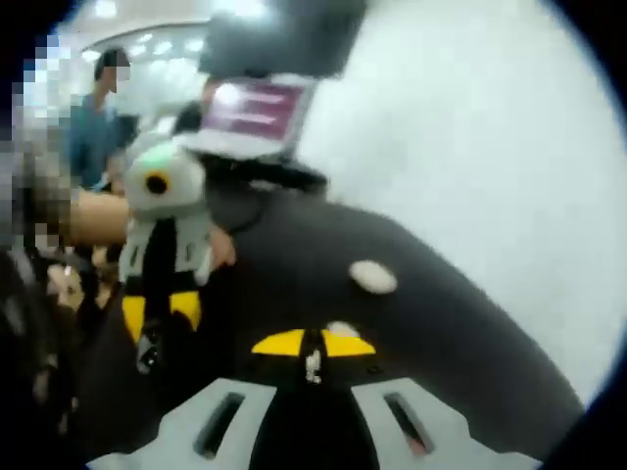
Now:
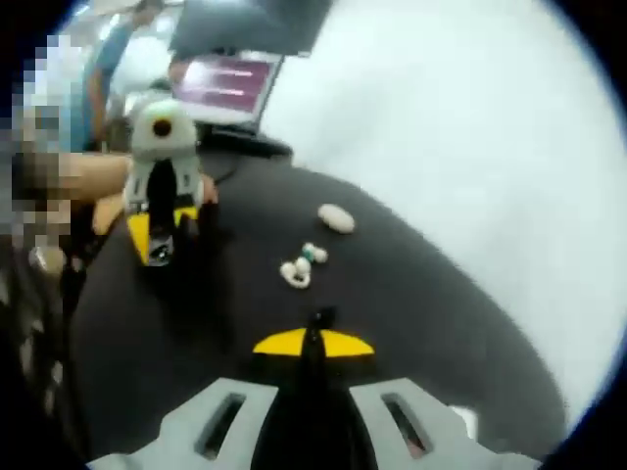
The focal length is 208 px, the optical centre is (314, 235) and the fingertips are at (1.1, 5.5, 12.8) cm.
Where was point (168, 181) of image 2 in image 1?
[170, 247]
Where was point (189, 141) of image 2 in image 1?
[192, 197]
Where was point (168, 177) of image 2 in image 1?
[170, 243]
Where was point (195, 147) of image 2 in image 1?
[202, 202]
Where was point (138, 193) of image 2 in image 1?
[135, 264]
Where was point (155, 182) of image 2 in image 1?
[154, 248]
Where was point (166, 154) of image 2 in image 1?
[166, 212]
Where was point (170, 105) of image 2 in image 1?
[166, 155]
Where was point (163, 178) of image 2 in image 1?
[164, 243]
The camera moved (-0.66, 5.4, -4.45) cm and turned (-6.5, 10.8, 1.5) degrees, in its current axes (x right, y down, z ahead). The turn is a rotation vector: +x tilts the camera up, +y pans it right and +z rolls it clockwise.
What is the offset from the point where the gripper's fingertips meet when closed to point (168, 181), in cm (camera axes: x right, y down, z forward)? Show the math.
Same point in image 1: (170, 247)
Lens distortion: significant, but it mostly cancels in the depth
Without the rotation = (170, 247) rotated by (6.5, -10.8, -1.5) degrees = (103, 228)
Shift in x = 103 − 168 = -65 px
Pixels from centre = 103 − 314 = -211 px
Depth = (focal length × move right − pixels from centre × move ahead) / shift = (208 × (-0.66) − (-211) × (-4.45)) / (-65) = (-137.28 − 938.95) / (-65) = -1076.23 / (-65) = 16.6 cm
Right of the camera ≈ -14.7 cm
Down from the camera ≈ -5.4 cm
From the fingertips = (right, down, depth) − fingertips = (-14.7, -5.4, 16.6) − (1.1, 5.5, 12.8) = (-15.8, -10.9, 3.8) cm
Between the fingers? no
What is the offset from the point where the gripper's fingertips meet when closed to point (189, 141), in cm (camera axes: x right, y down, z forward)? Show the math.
Same point in image 1: (192, 197)
Lens distortion: too large to triangulate
Depth ≈ 17.5 cm
Right of the camera ≈ -13.2 cm
Down from the camera ≈ -10.0 cm
From the fingertips = (right, down, depth) − fingertips = (-13.2, -10.0, 17.5) − (1.1, 5.5, 12.8) = (-14.3, -15.5, 4.7) cm
Between the fingers? no
